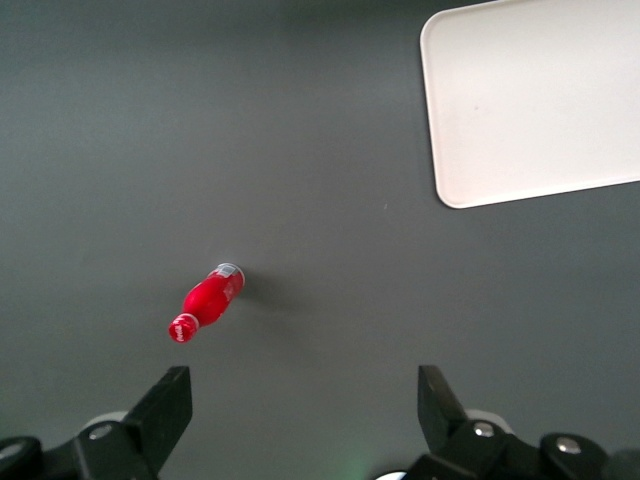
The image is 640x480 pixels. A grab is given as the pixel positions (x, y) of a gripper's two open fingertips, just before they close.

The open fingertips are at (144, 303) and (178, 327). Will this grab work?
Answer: No

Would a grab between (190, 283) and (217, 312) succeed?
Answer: No

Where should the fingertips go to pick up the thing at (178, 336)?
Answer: [[173, 308], [205, 333]]

